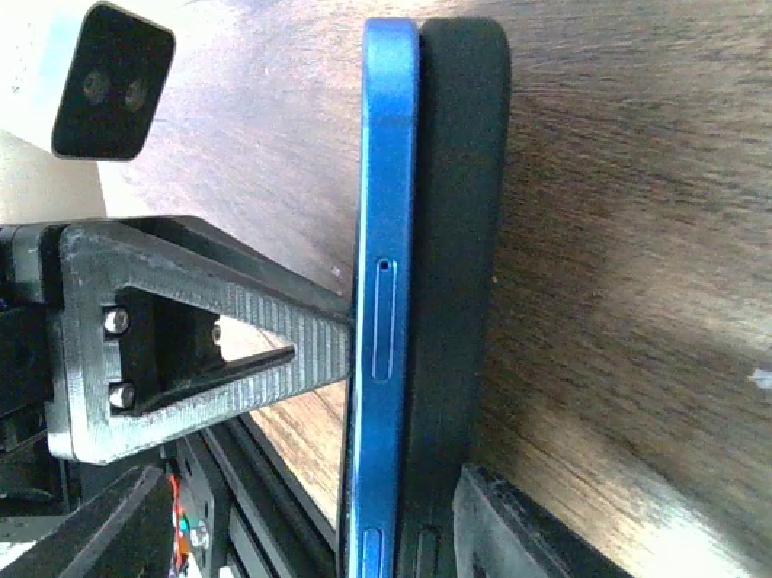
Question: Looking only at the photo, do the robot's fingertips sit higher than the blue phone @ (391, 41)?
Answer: no

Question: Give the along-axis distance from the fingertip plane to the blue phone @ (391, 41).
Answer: 0.010 m

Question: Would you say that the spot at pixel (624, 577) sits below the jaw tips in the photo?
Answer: yes

